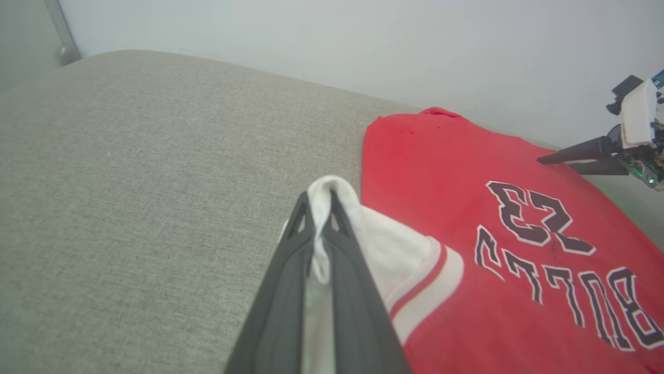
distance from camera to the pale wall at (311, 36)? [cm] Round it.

52cm

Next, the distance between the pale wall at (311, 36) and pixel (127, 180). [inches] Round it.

18in

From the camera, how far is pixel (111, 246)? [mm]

154mm

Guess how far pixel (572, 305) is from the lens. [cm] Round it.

18cm

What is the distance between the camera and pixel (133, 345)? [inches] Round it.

5in

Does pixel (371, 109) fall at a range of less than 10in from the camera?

No

